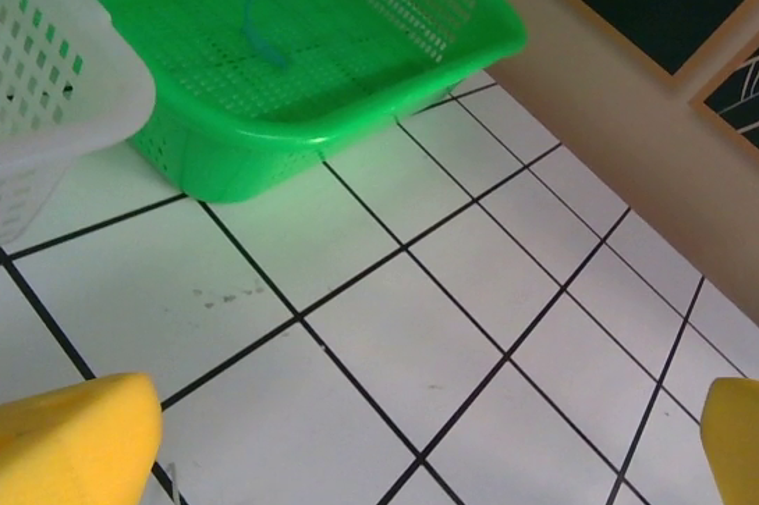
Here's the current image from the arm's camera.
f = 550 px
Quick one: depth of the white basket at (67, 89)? It's roughly 23.9 cm from the lens.
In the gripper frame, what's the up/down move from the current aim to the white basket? Approximately 1.1 cm up.
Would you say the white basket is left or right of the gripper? The answer is left.
